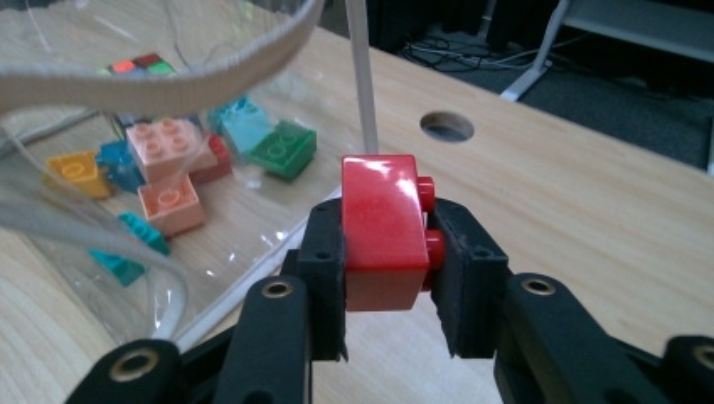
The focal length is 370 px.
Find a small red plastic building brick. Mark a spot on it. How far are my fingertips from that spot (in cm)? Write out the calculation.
Where the fingertips would meet: at (385, 223), depth ~ 11.2 cm
Small red plastic building brick: at (394, 249), depth ~ 8.5 cm
Ahead = object depth - fingertip depth = 8.5 - 11.2 = -2.7 cm
Right of the fingertips ~ 0.0 cm
Down from the fingertips ~ 0.5 cm
Total distance = sqrt(ahead**2 + right**2 + down**2) = sqrt((-2.7)**2 + 0.0**2 + 0.5**2) = 2.7 cm
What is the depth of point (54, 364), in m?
0.18
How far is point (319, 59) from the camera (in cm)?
41.3
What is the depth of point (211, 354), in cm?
6.4
